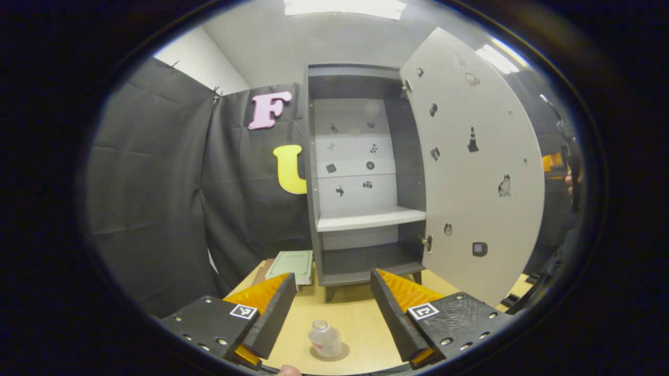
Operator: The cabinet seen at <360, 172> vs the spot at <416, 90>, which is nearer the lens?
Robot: The spot at <416, 90>, I think.
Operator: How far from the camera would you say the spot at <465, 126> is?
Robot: Somewhere near 26.2 centimeters.
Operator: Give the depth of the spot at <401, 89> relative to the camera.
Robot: Roughly 52.5 centimeters.
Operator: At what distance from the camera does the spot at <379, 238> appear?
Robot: Its depth is about 74.6 centimeters.
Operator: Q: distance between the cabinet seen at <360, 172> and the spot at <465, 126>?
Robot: Around 53.8 centimeters, point to point.
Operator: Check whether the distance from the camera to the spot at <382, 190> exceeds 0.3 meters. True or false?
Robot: true
